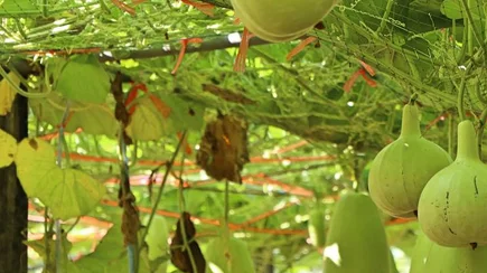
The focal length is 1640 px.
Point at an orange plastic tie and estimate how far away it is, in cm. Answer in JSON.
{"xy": [242, 52], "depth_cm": 253.4}
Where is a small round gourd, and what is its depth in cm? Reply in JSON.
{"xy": [467, 199], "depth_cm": 229.1}
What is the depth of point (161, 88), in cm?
405.8
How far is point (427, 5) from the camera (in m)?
2.680
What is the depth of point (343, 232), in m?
3.918
